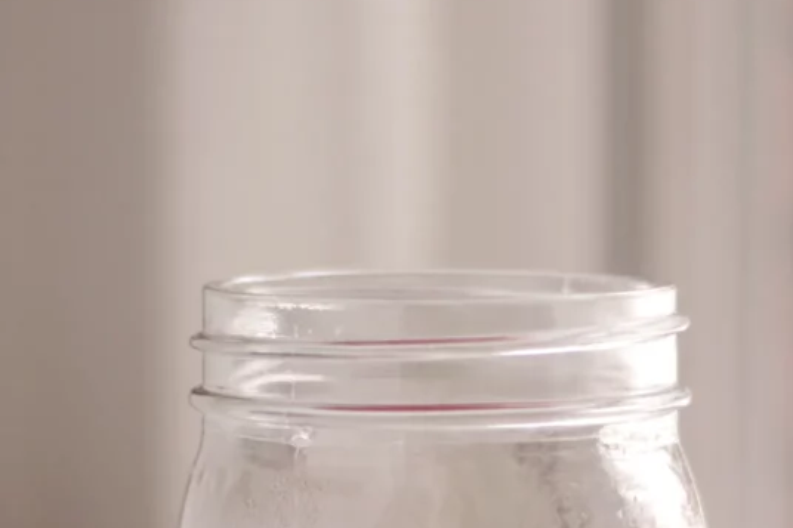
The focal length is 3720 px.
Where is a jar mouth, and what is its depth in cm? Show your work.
Position in the image: (438, 343)
Opposite edges: (193, 343), (675, 343)
Size in the image = 675 - 193 = 482 px
Actual size ≈ 8.4 cm
Depth = focal length × actual size / size in the image = 3720 × 8.4 / 482 = 64.8 cm
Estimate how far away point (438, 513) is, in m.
0.643
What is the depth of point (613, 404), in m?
0.648
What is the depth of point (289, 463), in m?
0.647
